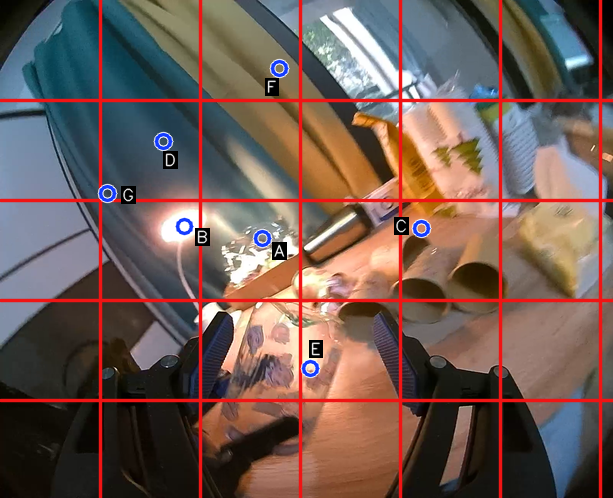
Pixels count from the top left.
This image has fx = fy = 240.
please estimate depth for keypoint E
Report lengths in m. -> 0.120 meters
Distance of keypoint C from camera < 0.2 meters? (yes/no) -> No
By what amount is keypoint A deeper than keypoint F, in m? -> 0.216 meters
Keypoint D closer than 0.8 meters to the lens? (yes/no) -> Yes
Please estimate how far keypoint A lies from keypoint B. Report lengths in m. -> 0.221 meters
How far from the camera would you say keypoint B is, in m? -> 0.510 meters
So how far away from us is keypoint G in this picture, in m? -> 0.525 meters
